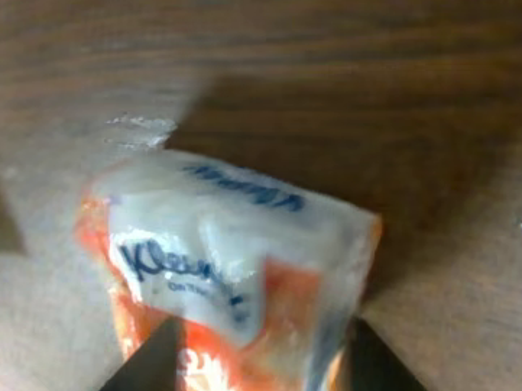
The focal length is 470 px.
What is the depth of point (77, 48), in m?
0.108
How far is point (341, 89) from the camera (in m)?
0.080
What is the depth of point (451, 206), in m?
0.080
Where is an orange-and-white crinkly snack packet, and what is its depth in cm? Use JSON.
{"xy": [234, 252], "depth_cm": 8.2}
